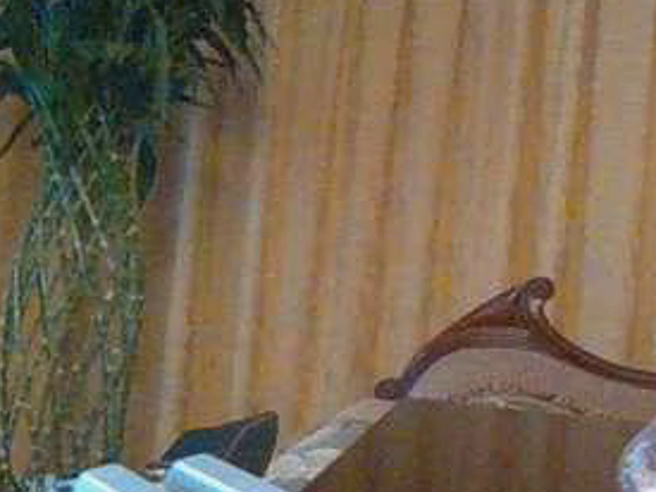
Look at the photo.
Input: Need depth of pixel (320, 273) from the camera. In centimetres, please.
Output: 277.4 cm
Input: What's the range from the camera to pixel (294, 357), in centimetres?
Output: 278.9 cm
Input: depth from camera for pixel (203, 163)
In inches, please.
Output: 111.4 in
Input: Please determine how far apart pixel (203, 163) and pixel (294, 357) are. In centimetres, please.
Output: 62.6 cm
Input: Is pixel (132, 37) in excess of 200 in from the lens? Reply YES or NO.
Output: NO
